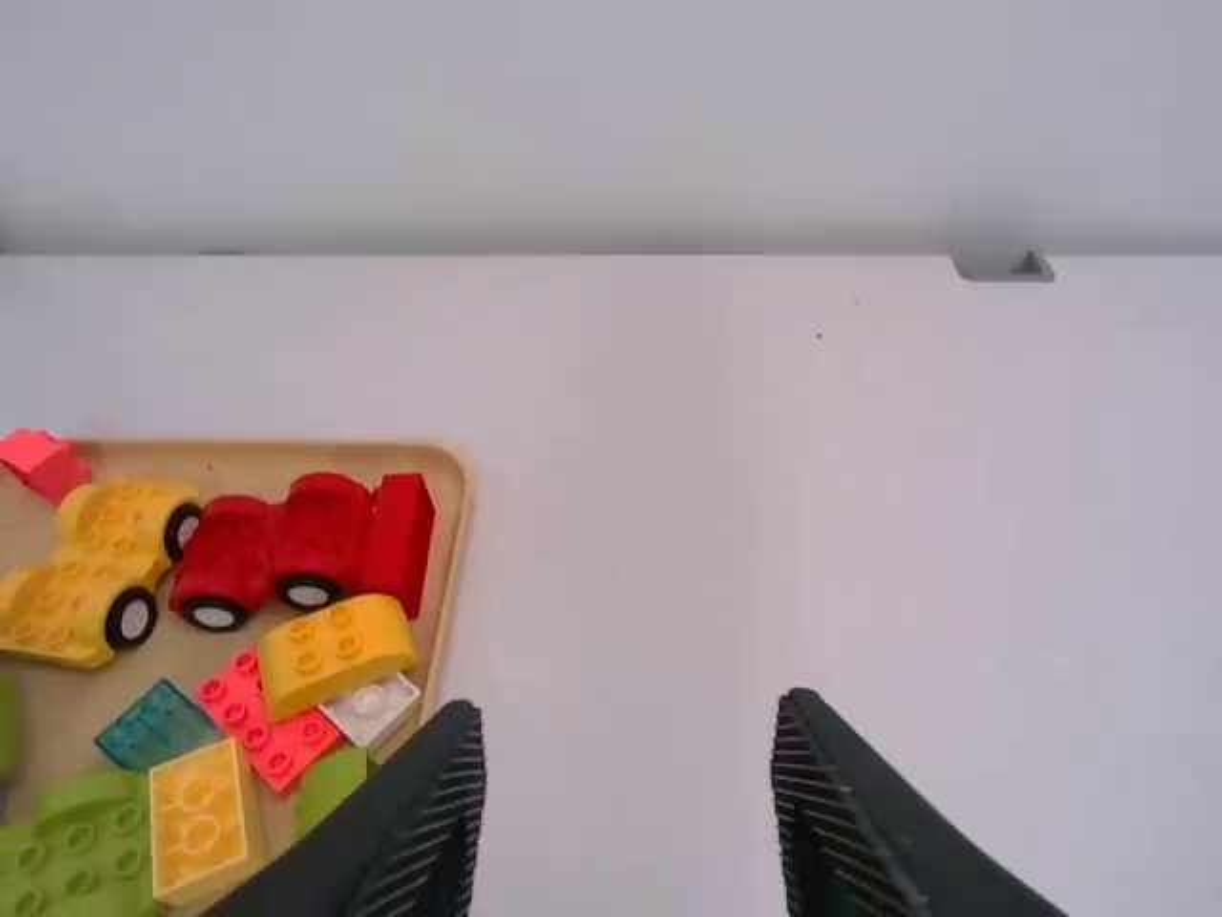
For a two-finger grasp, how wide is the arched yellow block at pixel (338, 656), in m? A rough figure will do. Something like 0.04 meters.
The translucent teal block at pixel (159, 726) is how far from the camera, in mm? Depth: 291 millimeters.
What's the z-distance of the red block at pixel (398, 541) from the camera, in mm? I'd say 343 millimeters.
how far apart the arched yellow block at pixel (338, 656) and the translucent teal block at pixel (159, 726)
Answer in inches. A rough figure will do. Looks like 3 inches.
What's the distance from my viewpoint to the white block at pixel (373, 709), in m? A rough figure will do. It's 0.31 meters away.
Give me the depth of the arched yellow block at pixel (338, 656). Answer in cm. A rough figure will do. 30 centimeters from the camera.
